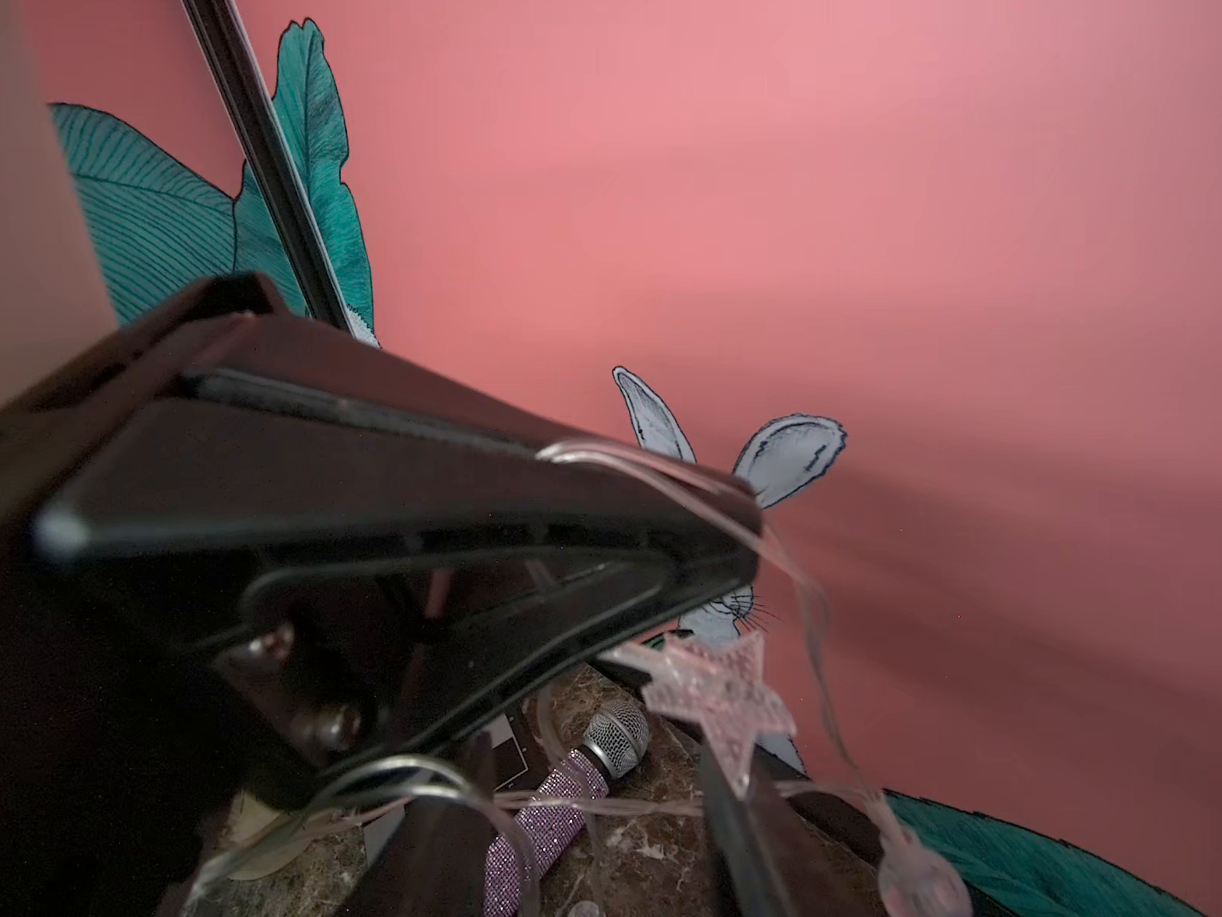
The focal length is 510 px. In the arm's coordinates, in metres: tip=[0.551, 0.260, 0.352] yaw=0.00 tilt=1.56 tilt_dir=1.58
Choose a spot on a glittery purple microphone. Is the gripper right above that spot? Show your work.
Glittery purple microphone: pixel (608, 753)
Going straight down, the gripper lands at: (592, 764)
Offset right in the picture ~ -0.019 m (measured in the arm's xy plane; from this camera angle, the point appears right of the landing spot)
Offset up in the picture ~ 0.202 m
Picture right, in the arm's axes = (cos(yaw), sin(yaw)) = (cos(0.00), sin(0.00)) = (1.000, 0.000)
Picture up, in the arm's axes = (-sin(yaw), cos(yaw)) = (0.000, 1.000)
Move = offset right * picture right + offset up * picture up = -0.019 * (1.000, 0.000) + 0.202 * (0.000, 1.000) = (-0.019, 0.202) m
Goal = tip + move = (0.551, 0.260) + (-0.019, 0.202) = (0.532, 0.462) m
Length of the move = sqrt((-0.019)**2 + 0.202**2) = 0.203 m
Lined up (within 0.02 m)? 0.203 >= 0.02, so no
